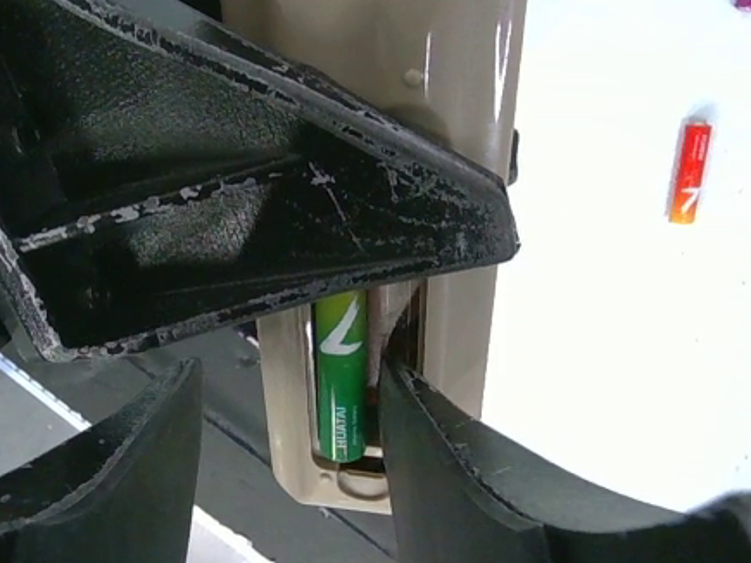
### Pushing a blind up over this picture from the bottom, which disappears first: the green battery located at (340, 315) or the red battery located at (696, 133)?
the green battery

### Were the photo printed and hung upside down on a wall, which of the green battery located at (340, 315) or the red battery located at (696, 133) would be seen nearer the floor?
the red battery

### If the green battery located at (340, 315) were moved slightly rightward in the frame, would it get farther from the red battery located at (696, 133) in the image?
no

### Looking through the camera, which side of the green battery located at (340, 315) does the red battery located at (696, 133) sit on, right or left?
right

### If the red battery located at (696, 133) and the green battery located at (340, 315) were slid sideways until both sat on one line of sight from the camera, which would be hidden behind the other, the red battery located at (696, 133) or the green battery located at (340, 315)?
the red battery

